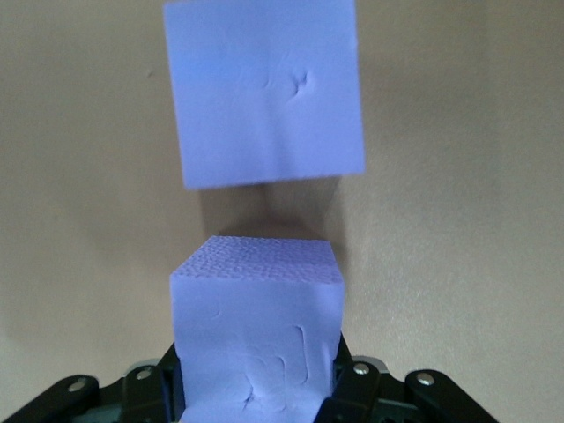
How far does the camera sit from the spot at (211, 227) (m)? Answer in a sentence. The depth of the spot at (211, 227) is 0.176 meters.
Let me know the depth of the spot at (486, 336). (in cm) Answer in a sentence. In this image, the depth of the spot at (486, 336) is roughly 17.7 centimeters.
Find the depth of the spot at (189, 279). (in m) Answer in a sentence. Measured from the camera, the spot at (189, 279) is 0.111 meters away.
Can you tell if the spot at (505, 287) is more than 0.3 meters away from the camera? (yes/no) no
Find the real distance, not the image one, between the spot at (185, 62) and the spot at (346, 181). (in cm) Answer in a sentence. As the crow flies, the spot at (185, 62) to the spot at (346, 181) is 9.4 centimeters.
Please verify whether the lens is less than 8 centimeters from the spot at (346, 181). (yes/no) no
